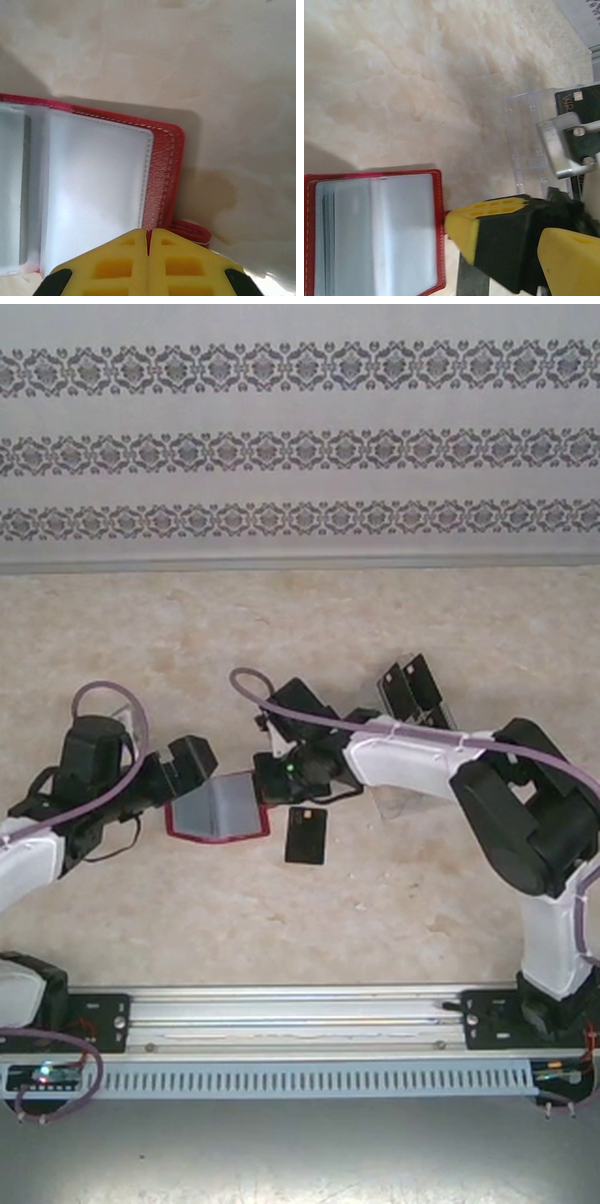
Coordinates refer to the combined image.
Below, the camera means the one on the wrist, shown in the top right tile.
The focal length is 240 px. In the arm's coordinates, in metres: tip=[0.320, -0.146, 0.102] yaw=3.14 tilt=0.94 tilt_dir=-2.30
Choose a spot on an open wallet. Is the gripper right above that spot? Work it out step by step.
Open wallet: at (371, 234)
Where the gripper would land: (331, 221)
Gap right in the picture ≈ 0.029 m
Gap up in the picture ≈ -0.010 m
Picture right, in the arm's axes = (cos(yaw), sin(yaw)) = (cos(3.14), sin(3.14)) = (-1.000, 0.002)
Picture up, in the arm's axes = (-sin(yaw), cos(yaw)) = (-0.002, -1.000)
Move = gap right × picture right + gap up × picture up = 0.029 × (-1.000, 0.002) + (-0.010) × (-0.002, -1.000) = (-0.029, 0.010) m
Goal = tip + move = (0.320, -0.146) + (-0.029, 0.010) = (0.291, -0.136) m
Length of the move = √((-0.029)² + 0.010²) = 0.031 m
Lined up (within 0.02 m)? 0.031 ≥ 0.02, so no
